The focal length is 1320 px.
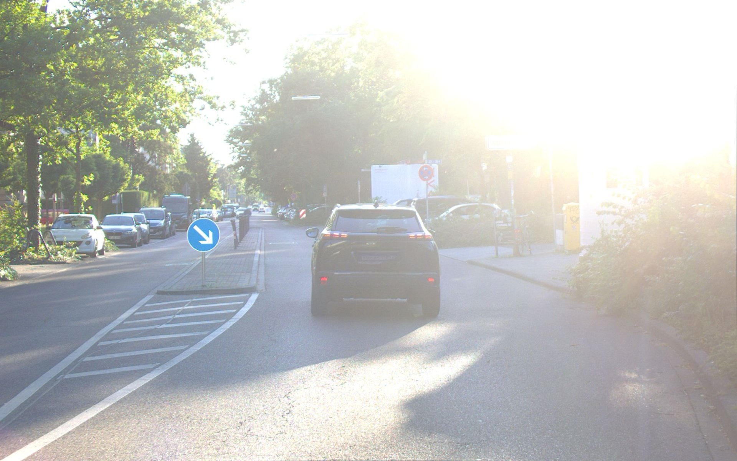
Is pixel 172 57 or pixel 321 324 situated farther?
pixel 172 57

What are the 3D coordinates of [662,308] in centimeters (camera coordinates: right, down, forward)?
(371, 103, 1646)

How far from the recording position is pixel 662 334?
15.7 meters

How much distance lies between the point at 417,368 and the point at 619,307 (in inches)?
265

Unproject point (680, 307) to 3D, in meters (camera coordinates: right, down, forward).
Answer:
(3.78, 0.97, 15.83)

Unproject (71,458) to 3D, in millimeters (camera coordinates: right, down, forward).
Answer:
(-1794, 1401, 7999)

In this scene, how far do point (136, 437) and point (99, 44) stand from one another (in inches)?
1167

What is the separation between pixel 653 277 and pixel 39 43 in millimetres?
16663

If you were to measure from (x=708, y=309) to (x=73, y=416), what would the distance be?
8350mm

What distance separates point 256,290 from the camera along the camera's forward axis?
22924 millimetres

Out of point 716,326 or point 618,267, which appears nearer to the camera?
point 716,326

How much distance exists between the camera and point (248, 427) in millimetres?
9167

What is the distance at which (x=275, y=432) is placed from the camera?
9.04 metres

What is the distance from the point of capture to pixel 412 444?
852 centimetres

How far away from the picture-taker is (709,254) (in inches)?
605

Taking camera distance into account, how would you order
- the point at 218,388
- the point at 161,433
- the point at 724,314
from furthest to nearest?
1. the point at 724,314
2. the point at 218,388
3. the point at 161,433

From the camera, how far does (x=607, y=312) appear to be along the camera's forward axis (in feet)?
61.8

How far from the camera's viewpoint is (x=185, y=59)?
3873 centimetres

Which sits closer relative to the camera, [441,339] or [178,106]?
[441,339]

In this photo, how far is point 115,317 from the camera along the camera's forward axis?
59.2ft

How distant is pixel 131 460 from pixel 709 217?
932 centimetres

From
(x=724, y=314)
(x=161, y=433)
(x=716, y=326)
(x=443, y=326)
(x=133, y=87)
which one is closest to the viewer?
(x=161, y=433)

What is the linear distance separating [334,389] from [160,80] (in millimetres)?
27978
